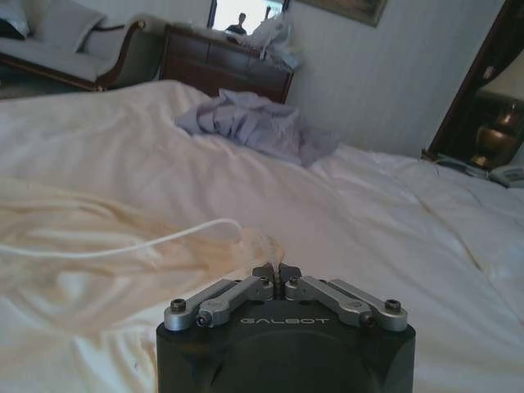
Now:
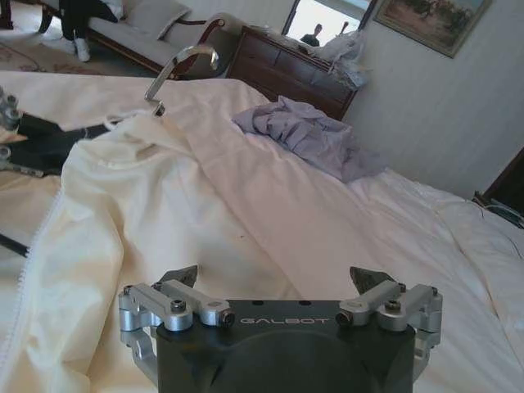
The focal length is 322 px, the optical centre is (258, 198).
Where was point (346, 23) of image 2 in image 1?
[269, 8]
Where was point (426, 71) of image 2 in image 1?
[354, 43]
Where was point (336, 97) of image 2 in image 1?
[275, 82]
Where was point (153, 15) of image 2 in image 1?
[65, 26]
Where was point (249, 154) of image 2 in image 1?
[201, 157]
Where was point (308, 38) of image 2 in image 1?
[233, 28]
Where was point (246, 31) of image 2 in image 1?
[169, 29]
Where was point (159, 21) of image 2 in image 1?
[73, 32]
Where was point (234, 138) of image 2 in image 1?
[182, 143]
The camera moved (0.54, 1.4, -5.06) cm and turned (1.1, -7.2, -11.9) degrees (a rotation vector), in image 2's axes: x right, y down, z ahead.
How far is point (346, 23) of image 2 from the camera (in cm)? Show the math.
Match in image 1: (269, 8)
Lens distortion: small
With the camera's turn undone = (269, 8) rotated by (-1.1, 7.2, 11.9) degrees = (348, 23)
Parallax in x = 348 - 346 = 2 px, too small to triangulate
Depth ~ 295.7 cm
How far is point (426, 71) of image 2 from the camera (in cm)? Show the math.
Match in image 1: (354, 43)
Lens distortion: small
With the camera's turn undone = (354, 43) rotated by (-1.1, 7.2, 11.9) degrees = (430, 71)
Parallax in x = 430 - 426 = 4 px, too small to triangulate
Depth ~ 293.2 cm
